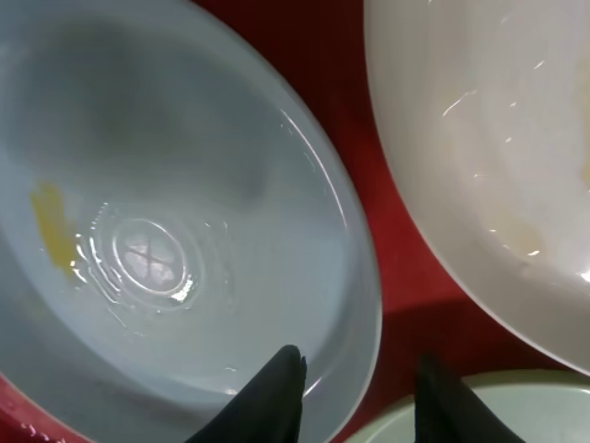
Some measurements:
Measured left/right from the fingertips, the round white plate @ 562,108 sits fifty-one millimetres to the right.
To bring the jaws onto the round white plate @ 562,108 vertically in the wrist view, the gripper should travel fifty-five millimetres up.
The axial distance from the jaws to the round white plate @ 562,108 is twenty-nine millimetres.
